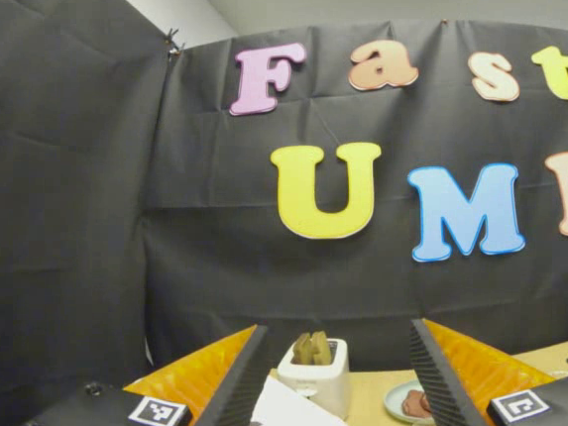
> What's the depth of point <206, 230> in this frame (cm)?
Point <206, 230> sits about 104.1 cm away.
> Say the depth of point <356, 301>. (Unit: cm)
Looks like 86.2 cm.
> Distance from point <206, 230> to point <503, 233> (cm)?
It comes to 92.5 cm.
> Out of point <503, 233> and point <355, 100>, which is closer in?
Going with point <503, 233>.
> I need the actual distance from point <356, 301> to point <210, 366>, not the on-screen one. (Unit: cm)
Best guess: 81.5 cm.
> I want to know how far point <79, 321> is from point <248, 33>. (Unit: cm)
Roughly 312.5 cm in a straight line.
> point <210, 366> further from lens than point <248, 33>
no
